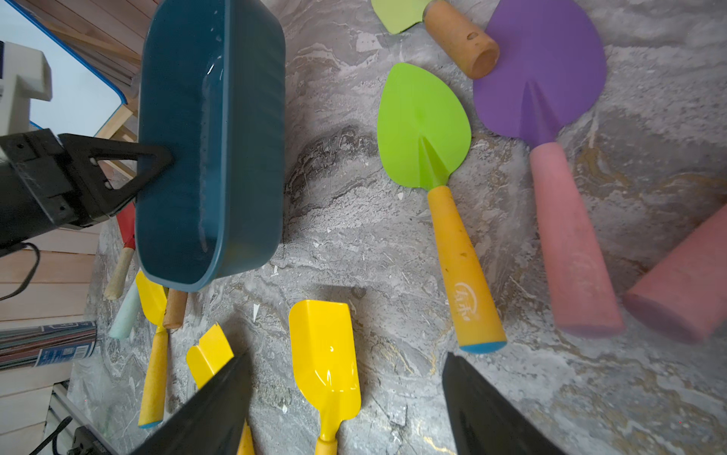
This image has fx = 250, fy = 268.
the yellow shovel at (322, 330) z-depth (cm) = 22.3
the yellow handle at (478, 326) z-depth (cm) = 14.2
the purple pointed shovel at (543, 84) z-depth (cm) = 17.0
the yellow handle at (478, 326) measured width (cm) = 2.3
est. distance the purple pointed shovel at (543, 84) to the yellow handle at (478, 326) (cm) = 15.5
